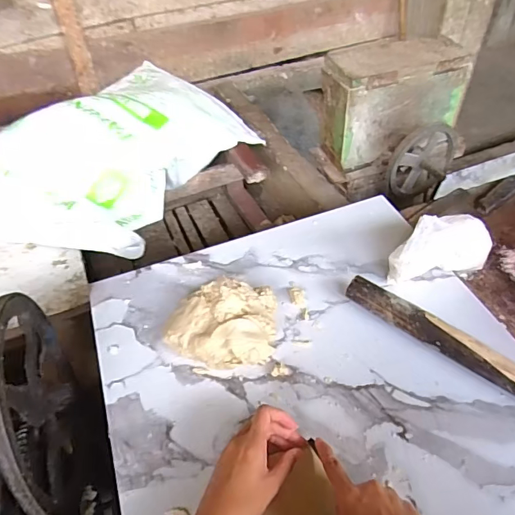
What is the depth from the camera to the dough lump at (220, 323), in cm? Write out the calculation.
Edges: (163, 335), (277, 335)
True size across the view ≈ 14.1 cm
Apparent size = 277 − 163 = 114 px
Focal length ≈ 440 px
Distance from the camera = focal length × true size / apparent size = 440 × 14.1 / 114 = 54.4 cm
